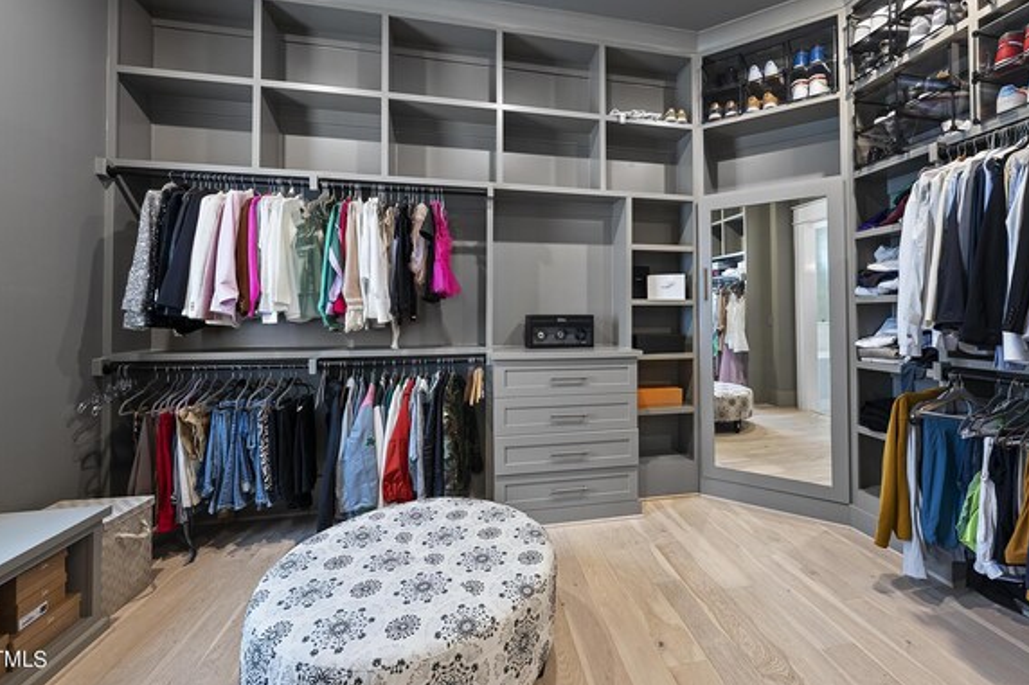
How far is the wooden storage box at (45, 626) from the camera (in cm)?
147.0
